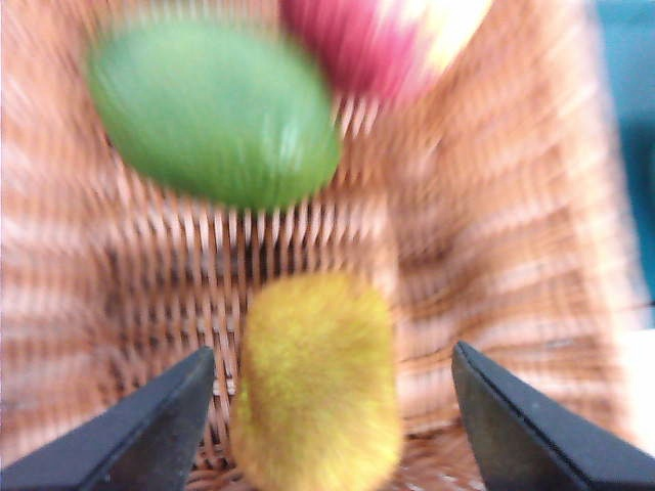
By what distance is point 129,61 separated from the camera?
14.1 cm

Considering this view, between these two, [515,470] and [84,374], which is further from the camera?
[84,374]

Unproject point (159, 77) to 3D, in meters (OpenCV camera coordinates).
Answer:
(-0.052, -0.050, 0.138)

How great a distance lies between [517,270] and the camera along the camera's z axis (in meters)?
0.163

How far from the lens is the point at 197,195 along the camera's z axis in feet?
0.505

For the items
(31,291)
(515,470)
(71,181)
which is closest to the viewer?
(515,470)

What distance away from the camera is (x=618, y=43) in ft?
0.771

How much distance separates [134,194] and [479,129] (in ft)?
0.441

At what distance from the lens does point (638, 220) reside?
0.218 m

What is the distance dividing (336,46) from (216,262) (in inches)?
3.55

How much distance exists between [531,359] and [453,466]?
0.046m

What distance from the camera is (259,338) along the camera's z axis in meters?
0.141

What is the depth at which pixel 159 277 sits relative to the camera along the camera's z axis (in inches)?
6.96

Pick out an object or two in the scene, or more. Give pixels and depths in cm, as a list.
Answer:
- tan fuzzy fruit (318, 385): 13.9 cm
- green oval fruit (215, 113): 13.8 cm

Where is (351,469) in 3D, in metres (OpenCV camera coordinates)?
(0.005, 0.064, 0.134)

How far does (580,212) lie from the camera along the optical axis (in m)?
0.146

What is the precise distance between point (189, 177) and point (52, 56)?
64 mm
